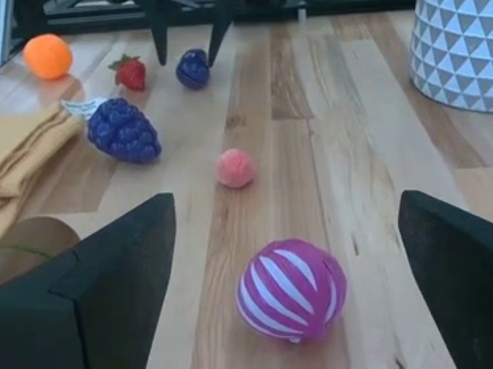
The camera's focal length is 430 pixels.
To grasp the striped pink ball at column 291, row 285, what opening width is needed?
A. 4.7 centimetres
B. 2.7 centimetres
A
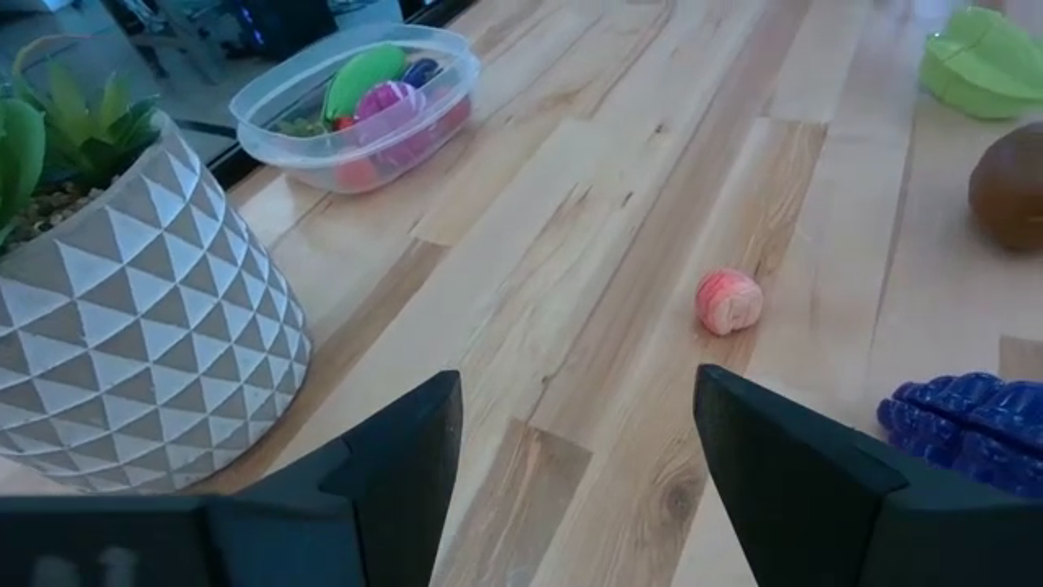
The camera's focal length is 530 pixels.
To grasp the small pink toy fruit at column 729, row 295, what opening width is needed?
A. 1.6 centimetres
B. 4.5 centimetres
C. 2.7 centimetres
C
